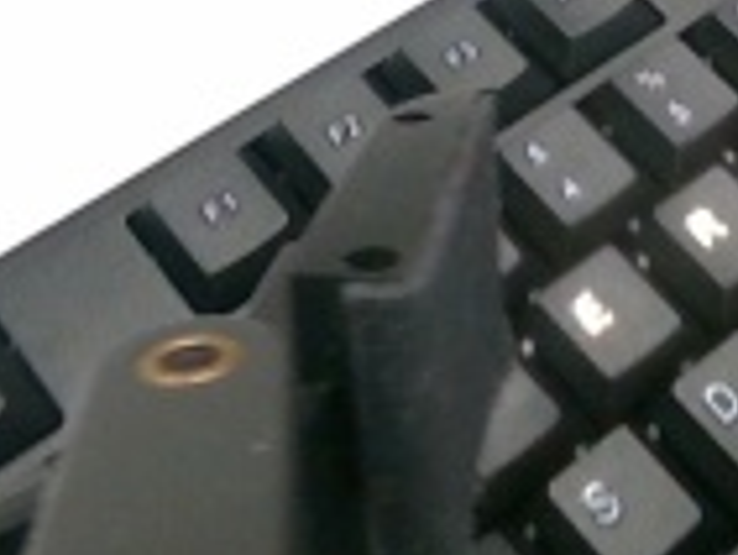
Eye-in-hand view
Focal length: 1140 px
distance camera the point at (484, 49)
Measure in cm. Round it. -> 15 cm.
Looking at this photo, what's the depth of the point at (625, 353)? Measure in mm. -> 131 mm.
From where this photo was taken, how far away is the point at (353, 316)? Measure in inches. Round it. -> 3 in.
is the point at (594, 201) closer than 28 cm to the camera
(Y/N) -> Y.
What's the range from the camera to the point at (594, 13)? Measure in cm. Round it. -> 15 cm.
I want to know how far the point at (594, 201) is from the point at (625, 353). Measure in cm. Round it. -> 2 cm.
